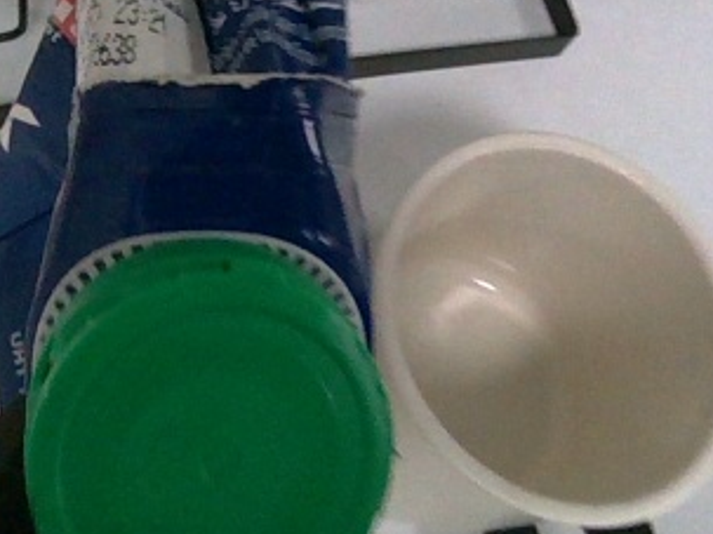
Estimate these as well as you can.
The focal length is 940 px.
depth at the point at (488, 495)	20.8 centimeters.
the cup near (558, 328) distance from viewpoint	30.5 centimeters.
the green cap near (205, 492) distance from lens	7.1 centimeters.
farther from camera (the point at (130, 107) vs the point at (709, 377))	The point at (709, 377).
